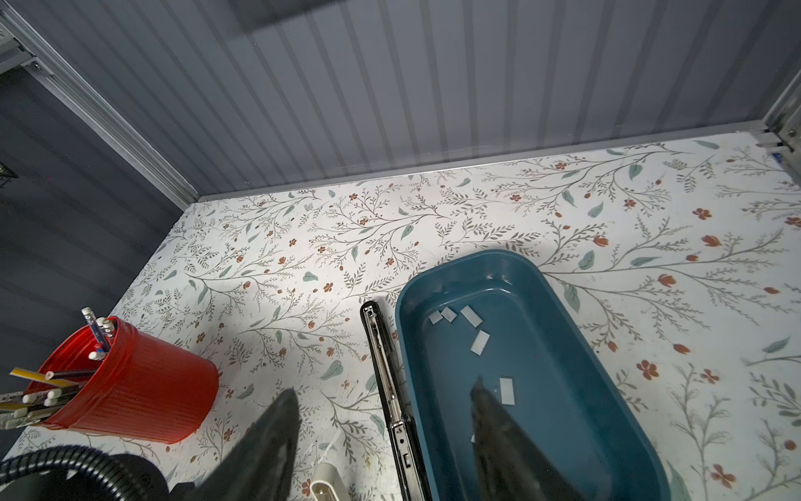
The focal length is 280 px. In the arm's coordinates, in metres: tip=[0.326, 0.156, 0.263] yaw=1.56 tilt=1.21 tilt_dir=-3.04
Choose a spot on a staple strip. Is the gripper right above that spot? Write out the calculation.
Staple strip: pixel (506, 391)
Spot straight below the gripper: (456, 472)
Error right in the image ≈ 0.063 m
Error up in the image ≈ 0.063 m
Image right, in the arm's axes = (cos(yaw), sin(yaw)) = (cos(1.56), sin(1.56)) = (0.011, 1.000)
Image up, in the arm's axes = (-sin(yaw), cos(yaw)) = (-1.000, 0.011)
Move = error right × image right + error up × image up = 0.063 × (0.011, 1.000) + 0.063 × (-1.000, 0.011) = (-0.062, 0.064) m
Goal = tip + move = (0.326, 0.156) + (-0.062, 0.064) = (0.264, 0.220) m
Length of the move = √((-0.062)² + 0.064²) = 0.089 m
Lined up (within 0.02 m)? 0.089 ≥ 0.02, so no
